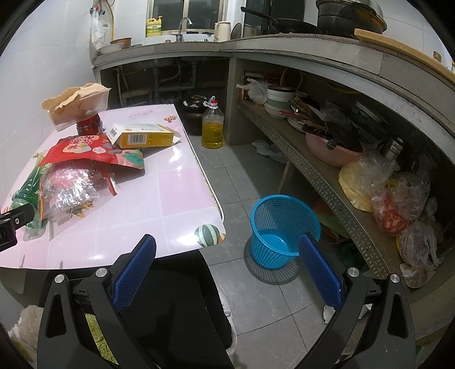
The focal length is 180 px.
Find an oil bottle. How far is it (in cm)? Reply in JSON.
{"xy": [213, 117], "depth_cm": 116.4}
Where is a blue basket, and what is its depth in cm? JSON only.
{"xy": [280, 218], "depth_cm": 69.8}
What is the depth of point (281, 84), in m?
1.006
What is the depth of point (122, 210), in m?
0.242
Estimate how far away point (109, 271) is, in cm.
6.2
